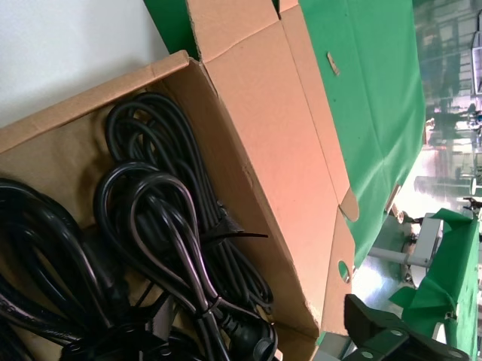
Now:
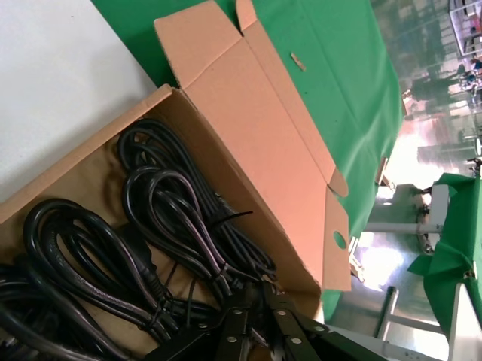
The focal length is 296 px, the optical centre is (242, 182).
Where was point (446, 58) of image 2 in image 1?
[460, 93]
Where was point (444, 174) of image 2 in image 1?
[442, 209]
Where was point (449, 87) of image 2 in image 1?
[457, 123]
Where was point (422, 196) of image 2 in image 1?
[412, 225]
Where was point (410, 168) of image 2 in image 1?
[405, 196]
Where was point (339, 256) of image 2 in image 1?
[341, 290]
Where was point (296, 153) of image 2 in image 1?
[314, 166]
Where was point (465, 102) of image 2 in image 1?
[469, 140]
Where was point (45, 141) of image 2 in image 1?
[6, 96]
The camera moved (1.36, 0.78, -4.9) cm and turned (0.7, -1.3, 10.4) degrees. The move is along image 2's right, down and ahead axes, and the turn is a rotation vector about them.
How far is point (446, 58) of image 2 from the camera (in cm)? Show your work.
Match in image 1: (460, 93)
Lens distortion: small
Without the rotation = (460, 93) rotated by (-0.7, 1.3, -10.4) degrees = (450, 57)
Parallax in x = 450 - 446 = 4 px, too small to triangulate
Depth ≈ 439.1 cm
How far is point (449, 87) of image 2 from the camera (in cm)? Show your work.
Match in image 1: (457, 123)
Lens distortion: small
Without the rotation = (457, 123) rotated by (-0.7, 1.3, -10.4) degrees = (453, 87)
Parallax in x = 453 - 449 = 4 px, too small to triangulate
Depth ≈ 440.4 cm
